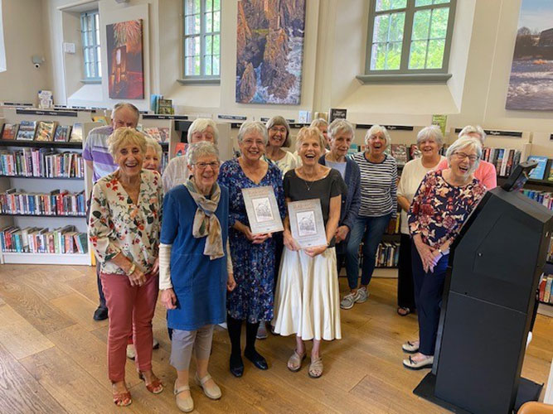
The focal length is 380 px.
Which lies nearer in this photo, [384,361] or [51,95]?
[384,361]

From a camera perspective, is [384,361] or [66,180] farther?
[66,180]

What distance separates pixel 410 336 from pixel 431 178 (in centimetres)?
135

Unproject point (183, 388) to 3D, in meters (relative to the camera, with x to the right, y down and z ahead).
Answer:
(-0.51, 1.01, 2.12)

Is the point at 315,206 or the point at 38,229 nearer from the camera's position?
the point at 315,206

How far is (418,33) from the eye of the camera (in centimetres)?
539

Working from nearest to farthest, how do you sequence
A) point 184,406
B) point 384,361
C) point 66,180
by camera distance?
point 184,406 < point 384,361 < point 66,180

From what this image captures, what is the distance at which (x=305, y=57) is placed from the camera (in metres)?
5.68

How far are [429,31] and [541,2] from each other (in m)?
1.54

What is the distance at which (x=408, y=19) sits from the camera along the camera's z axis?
5.41 m

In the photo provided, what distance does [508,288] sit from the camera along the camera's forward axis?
1805mm

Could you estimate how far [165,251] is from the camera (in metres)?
1.88

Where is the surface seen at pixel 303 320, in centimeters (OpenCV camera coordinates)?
(17, 70, 234)

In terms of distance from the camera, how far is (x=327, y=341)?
2.84 meters

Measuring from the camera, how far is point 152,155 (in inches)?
93.6

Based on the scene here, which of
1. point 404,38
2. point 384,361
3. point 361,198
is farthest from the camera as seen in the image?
point 404,38

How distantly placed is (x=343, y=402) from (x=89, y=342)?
5.80 feet

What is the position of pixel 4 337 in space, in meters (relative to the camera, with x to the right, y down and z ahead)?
(-1.93, 0.93, 2.72)

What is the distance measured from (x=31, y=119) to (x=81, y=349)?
2576mm

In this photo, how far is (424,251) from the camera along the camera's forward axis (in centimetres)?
235

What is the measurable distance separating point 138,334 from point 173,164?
1023 millimetres

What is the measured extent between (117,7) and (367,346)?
8512 mm

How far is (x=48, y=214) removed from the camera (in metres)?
3.95
